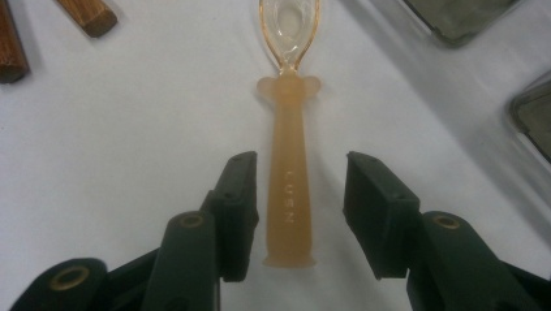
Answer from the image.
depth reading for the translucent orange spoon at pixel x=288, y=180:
11.1 cm
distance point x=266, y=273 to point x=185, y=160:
6.1 cm
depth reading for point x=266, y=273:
12.1 cm
